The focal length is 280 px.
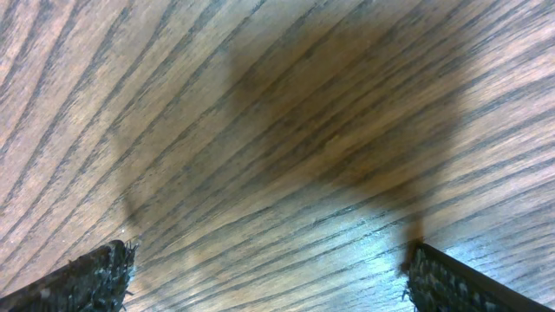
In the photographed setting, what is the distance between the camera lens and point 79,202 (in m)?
0.110

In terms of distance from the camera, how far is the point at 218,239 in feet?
0.347

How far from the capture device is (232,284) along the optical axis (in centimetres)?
11.4

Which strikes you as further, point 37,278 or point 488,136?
point 37,278

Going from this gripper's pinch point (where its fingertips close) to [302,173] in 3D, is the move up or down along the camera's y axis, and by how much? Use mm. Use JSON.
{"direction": "up", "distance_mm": 29}

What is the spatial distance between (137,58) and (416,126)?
0.277 feet

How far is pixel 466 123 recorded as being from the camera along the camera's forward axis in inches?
3.04

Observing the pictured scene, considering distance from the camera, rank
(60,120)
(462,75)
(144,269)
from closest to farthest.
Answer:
(462,75)
(60,120)
(144,269)

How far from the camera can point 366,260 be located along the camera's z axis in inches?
3.91

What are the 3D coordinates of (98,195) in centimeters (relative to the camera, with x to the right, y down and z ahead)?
(-6.8, 1.6, 10.7)

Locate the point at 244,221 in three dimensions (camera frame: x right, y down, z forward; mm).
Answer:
(-11, 24, 101)

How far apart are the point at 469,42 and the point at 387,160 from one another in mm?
37

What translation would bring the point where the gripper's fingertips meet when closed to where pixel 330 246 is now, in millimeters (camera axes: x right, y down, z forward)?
(20, -2, 5)

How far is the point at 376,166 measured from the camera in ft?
0.282

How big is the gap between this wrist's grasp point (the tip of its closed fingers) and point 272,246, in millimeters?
9

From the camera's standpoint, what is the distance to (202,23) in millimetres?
78

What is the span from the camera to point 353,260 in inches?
3.94

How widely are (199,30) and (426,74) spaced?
0.063 metres

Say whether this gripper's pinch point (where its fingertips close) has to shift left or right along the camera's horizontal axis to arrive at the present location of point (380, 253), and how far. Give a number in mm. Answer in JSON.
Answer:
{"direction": "right", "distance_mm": 37}

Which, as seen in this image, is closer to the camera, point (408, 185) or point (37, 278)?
point (408, 185)

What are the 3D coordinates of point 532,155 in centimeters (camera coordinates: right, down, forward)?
(7.2, 0.0, 7.8)

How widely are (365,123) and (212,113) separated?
46 millimetres

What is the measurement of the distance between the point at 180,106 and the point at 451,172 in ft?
0.277

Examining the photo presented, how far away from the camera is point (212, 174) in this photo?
0.095m

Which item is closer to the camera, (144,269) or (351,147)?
(351,147)

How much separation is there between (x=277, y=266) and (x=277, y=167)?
0.041m

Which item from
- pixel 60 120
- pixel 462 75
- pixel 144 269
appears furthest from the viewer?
pixel 144 269
